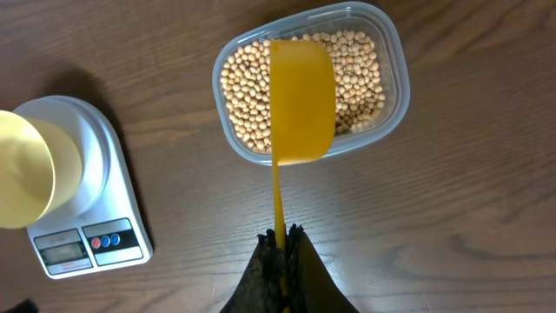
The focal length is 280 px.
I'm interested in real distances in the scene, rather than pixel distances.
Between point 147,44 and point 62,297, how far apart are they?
358 millimetres

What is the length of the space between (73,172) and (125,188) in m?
0.05

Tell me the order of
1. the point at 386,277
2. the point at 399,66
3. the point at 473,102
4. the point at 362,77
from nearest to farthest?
the point at 399,66 < the point at 362,77 < the point at 473,102 < the point at 386,277

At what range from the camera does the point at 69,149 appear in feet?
0.97

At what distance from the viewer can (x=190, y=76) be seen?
32.6 cm

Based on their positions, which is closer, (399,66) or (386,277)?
(399,66)

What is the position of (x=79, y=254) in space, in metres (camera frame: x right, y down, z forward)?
(-0.246, 0.125, 0.351)

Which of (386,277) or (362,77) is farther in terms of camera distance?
(386,277)

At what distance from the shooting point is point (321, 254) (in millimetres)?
322

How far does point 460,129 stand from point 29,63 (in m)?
0.52

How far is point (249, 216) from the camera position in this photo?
33.1 centimetres

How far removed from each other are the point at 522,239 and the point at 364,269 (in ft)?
0.53

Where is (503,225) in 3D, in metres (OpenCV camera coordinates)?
(0.236, 0.073, 0.289)

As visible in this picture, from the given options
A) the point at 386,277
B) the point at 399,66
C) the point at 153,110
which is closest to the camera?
the point at 399,66

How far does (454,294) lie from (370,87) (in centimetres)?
24.2

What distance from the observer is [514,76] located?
0.28m

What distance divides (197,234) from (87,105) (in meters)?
0.20

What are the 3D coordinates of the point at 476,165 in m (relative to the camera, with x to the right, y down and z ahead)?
(0.207, 0.011, 0.288)

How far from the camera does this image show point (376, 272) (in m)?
0.31

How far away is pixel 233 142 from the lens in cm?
24.7

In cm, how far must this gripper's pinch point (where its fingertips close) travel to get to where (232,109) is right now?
17.4

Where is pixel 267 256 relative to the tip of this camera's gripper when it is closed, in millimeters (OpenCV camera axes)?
(-2, -5, -12)

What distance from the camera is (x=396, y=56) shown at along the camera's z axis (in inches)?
8.74

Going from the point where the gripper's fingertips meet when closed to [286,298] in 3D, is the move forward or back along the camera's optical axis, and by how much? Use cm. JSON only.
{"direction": "back", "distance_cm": 3.1}

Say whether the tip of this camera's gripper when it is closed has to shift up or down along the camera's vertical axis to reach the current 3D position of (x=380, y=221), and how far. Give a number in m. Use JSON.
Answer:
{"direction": "down", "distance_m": 0.038}

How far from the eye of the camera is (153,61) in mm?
331
